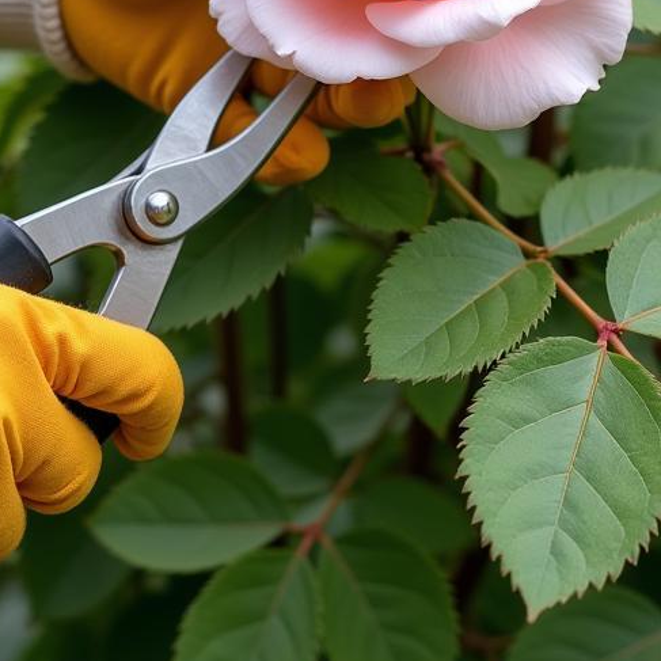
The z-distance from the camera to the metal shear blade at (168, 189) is 0.665 m.
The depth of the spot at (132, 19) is 0.746 m.
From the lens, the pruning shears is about 0.667 m away.
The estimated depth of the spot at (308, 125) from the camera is 0.669 m.
